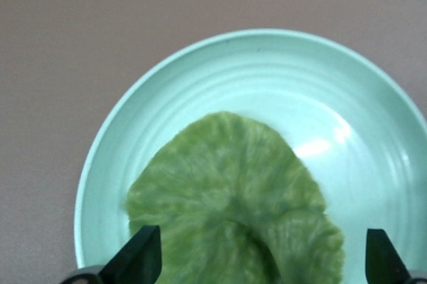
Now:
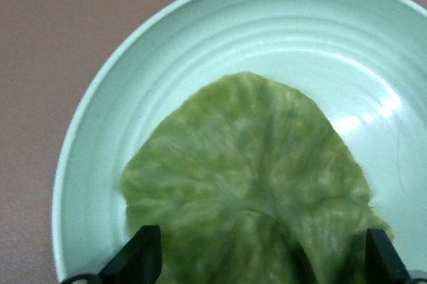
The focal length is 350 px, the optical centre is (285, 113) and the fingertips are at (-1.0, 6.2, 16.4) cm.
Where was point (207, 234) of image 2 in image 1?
[195, 240]
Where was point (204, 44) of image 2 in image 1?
[191, 88]
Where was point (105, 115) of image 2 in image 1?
[113, 148]
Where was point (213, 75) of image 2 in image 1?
[198, 113]
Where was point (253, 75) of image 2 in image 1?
[230, 113]
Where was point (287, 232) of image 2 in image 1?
[258, 237]
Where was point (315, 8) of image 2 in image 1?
[279, 57]
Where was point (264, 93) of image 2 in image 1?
[239, 128]
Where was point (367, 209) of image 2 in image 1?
[322, 217]
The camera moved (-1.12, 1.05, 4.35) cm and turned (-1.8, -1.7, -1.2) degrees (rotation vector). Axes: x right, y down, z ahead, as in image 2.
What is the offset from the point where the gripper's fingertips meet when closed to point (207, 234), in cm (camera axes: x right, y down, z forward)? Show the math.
Match in image 1: (195, 240)
Lens distortion: small
Corrected for the turn = (195, 240) rotated by (1.8, 1.7, 1.2) degrees = (204, 225)
Disparity in y = 225 - 234 = -9 px, too small to triangulate
Depth ≈ 15.1 cm
Right of the camera = (x - centre x) · depth / focal length = (207 - 285) · 15.1 / 350 = -3.4 cm
Down from the camera = (y - centre y) · depth / focal length = (234 - 113) · 15.1 / 350 = 5.2 cm
From the fingertips = (right, down, depth) - fingertips = (-3.4, 5.2, 15.1) - (-1.0, 6.2, 16.4) = (-2.4, -1.0, -1.3) cm
If I closed now, would that point be between the fingertips? maybe
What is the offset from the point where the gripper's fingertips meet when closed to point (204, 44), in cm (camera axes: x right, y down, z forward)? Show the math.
Match in image 1: (191, 88)
Lens distortion: small
Corrected for the turn = (191, 88) rotated by (1.8, 1.7, 1.2) degrees = (202, 75)
Disparity in y = 75 - 44 = 31 px
Pixels from centre = 75 - 113 = -38 px
Depth = (focal length · move down - pixels from centre · move ahead) / disparity = (350 · 1.05 - (-38) · 4.35) / 31 = (367.5 - (-165.3)) / 31 = 532.8 / 31 = 17.2 cm
Right of the camera = (x - centre x) · depth / focal length = (204 - 285) · 17.2 / 350 = -4.0 cm
Down from the camera = (y - centre y) · depth / focal length = (44 - 113) · 17.2 / 350 = -3.4 cm
From the fingertips = (right, down, depth) - fingertips = (-4.0, -3.4, 17.2) - (-1.0, 6.2, 16.4) = (-3.0, -9.6, 0.8) cm
If I closed now, would that point be between the fingertips? no
